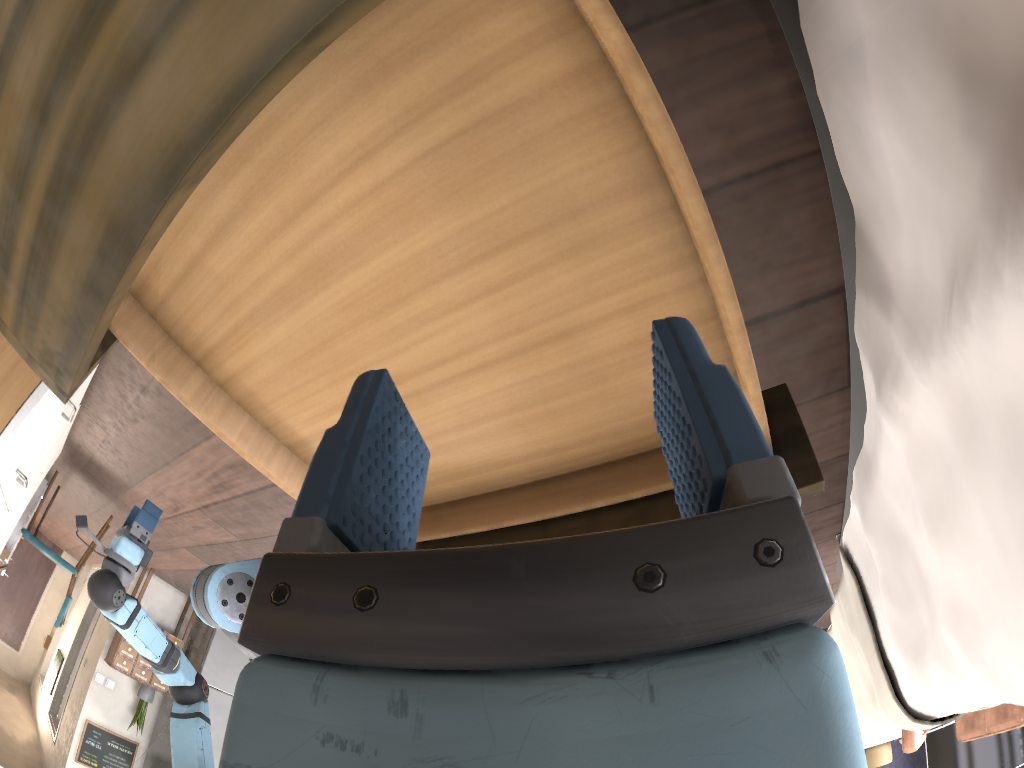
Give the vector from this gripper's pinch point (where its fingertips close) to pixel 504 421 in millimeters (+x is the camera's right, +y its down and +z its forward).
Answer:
(-10, 26, 215)

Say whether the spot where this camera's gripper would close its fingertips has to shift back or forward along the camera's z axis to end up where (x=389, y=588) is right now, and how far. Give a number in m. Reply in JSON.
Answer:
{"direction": "back", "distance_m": 0.067}

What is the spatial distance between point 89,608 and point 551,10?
6.133 m

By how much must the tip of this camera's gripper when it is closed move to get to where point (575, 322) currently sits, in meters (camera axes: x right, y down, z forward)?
(0.034, -0.041, 0.146)

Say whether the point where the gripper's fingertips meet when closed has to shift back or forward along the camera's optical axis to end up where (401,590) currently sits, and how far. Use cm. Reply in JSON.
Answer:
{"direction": "back", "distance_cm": 6.7}

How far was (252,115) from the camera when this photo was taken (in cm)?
13.4

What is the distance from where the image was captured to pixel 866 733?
57.9cm

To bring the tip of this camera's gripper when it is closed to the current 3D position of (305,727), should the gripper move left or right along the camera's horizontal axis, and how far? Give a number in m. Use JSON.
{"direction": "left", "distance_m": 0.034}

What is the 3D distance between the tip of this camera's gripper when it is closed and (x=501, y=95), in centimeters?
15.3

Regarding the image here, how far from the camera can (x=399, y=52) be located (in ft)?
0.576

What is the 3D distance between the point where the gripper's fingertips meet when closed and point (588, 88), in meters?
0.155

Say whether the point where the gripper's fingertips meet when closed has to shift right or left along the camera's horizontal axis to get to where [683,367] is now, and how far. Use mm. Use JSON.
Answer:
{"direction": "right", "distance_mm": 34}

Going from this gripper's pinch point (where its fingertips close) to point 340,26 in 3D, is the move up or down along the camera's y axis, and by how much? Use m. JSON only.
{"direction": "up", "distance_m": 0.120}

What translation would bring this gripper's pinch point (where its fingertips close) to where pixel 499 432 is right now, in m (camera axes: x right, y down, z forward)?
(-0.014, 0.035, 0.224)

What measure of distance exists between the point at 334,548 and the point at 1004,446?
0.274m

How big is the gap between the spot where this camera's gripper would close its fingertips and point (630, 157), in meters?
0.147

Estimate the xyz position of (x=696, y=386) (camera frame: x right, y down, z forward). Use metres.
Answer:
(0.039, 0.001, 0.091)

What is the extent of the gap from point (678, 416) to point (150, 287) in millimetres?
399

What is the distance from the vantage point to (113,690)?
6.610ft

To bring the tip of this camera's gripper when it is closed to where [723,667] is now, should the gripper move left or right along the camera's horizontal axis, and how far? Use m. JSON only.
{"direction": "right", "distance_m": 0.021}
